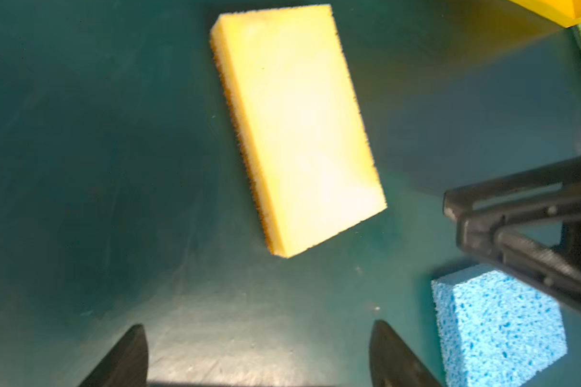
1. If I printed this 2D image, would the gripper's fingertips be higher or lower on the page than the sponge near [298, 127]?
lower
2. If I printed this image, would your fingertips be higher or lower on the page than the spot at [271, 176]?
lower
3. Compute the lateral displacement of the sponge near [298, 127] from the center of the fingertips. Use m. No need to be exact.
right by 0.02 meters
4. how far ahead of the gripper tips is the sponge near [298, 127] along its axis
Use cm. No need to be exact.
roughly 9 centimeters
